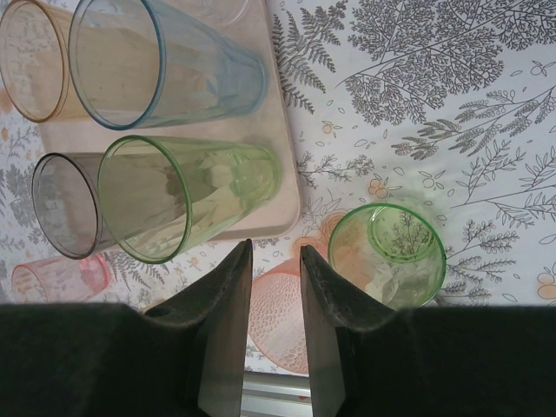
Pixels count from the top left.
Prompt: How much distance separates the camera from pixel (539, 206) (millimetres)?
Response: 236 mm

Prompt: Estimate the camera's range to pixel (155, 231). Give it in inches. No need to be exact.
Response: 9 in

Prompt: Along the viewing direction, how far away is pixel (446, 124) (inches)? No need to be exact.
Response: 10 in

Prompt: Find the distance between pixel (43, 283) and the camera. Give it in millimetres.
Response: 412 mm

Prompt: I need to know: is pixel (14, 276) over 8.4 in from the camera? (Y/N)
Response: Y

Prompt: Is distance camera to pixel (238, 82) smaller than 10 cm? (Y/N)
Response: N

